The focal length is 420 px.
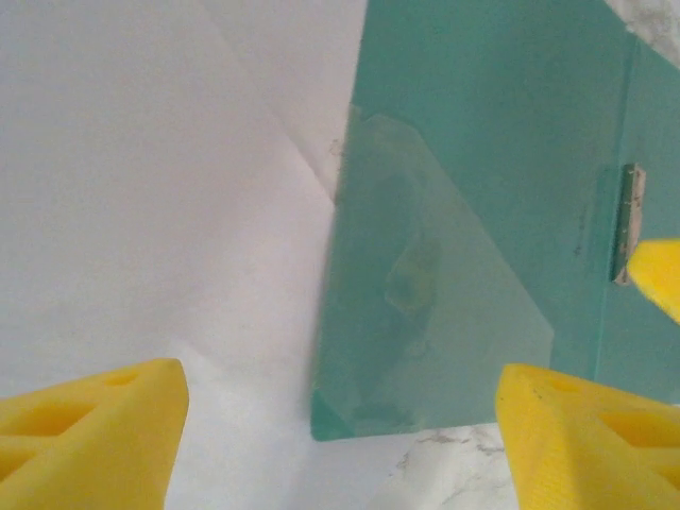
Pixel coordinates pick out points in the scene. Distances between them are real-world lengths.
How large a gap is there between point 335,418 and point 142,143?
0.151 m

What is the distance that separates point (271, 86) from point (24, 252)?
0.114 metres

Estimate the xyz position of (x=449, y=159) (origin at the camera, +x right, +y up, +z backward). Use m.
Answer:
(0.064, 0.054, -0.239)

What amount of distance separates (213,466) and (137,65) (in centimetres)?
16.4

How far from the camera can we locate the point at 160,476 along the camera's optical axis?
8.3cm

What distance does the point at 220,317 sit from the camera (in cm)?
17.5

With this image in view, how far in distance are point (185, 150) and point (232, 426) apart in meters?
0.118

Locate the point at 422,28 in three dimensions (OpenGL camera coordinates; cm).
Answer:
(4.5, 12.2, -22.4)

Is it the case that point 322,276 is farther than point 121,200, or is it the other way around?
point 322,276

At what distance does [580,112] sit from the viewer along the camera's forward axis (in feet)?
1.002

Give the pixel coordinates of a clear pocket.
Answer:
[425,287]

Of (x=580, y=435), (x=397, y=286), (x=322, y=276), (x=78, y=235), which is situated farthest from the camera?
(x=397, y=286)

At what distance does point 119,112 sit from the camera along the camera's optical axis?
0.152 meters

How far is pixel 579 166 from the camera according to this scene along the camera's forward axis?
1.011 feet

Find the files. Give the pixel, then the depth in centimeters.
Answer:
(457,213), 24.4 centimeters

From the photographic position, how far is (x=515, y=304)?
0.906 feet

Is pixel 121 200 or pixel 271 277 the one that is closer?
pixel 121 200

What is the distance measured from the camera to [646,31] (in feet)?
1.149

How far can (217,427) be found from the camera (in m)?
0.176
